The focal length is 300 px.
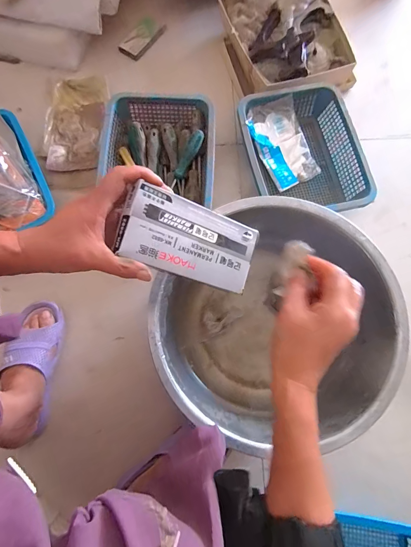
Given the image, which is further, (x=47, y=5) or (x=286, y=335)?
(x=47, y=5)

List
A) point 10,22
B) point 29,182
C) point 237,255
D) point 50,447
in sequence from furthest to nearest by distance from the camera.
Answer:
1. point 10,22
2. point 29,182
3. point 50,447
4. point 237,255

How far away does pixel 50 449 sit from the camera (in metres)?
0.517

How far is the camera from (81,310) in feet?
1.941

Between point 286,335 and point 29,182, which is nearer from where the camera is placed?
point 286,335

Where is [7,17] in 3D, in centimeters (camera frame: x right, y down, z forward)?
(-43.3, -56.1, 64.7)

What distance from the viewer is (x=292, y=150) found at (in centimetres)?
64.5

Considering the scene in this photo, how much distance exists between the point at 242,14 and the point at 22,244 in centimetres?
74.8

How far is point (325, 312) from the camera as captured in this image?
0.267m

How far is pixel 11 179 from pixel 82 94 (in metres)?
0.290

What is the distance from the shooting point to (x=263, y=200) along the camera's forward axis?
0.486 metres

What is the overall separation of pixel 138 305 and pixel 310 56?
0.658m

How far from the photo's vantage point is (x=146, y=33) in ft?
2.364

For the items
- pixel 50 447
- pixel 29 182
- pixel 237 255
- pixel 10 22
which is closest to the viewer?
pixel 237 255

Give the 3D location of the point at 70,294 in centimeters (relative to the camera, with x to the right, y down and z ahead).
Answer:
(-27.3, 4.2, 59.8)

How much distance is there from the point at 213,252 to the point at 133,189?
104mm

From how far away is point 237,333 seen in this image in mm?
566

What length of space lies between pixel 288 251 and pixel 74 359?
458 mm

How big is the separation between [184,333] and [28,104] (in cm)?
65.5

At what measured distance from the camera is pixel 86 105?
68.0 centimetres

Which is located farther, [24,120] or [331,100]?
[24,120]

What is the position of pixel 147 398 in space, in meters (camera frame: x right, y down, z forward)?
(-0.107, 0.230, 0.540)

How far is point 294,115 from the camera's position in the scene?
650 mm
